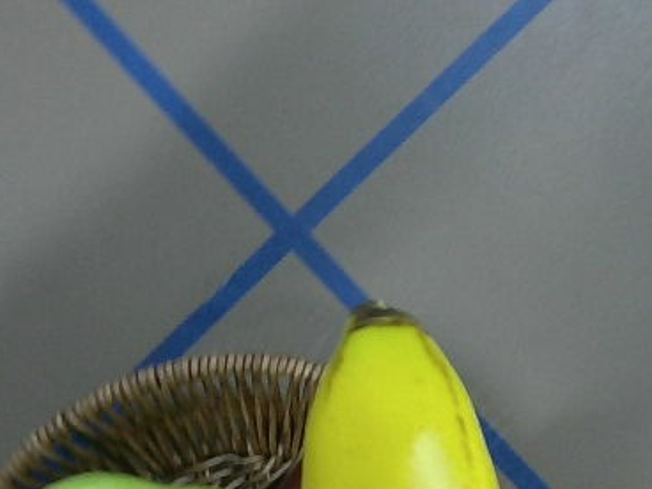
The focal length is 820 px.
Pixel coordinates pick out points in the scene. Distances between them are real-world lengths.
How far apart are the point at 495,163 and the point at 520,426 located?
11.4 cm

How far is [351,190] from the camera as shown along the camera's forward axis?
0.36 m

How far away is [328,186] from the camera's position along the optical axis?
0.36 meters

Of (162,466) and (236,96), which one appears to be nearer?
(162,466)

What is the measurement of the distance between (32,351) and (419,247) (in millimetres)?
172

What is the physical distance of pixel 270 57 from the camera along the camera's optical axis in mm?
360

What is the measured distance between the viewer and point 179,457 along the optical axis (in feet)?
1.07

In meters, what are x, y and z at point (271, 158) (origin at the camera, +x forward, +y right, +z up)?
(0.357, -0.023, 0.037)

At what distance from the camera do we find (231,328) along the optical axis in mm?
352

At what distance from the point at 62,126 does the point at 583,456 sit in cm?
26.6

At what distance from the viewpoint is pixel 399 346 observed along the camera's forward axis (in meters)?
0.14

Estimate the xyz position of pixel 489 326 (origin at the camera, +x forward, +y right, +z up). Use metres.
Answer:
(0.351, 0.071, -0.036)

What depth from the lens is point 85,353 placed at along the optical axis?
35.2 cm

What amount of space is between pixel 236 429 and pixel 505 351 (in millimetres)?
120

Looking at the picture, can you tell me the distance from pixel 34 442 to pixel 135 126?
137mm

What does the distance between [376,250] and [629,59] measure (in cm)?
13.8

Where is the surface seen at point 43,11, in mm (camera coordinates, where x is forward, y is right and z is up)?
(362, -120, 99)

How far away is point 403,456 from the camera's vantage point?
5.21 inches

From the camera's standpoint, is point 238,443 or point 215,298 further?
point 215,298

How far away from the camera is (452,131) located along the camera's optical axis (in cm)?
35.7
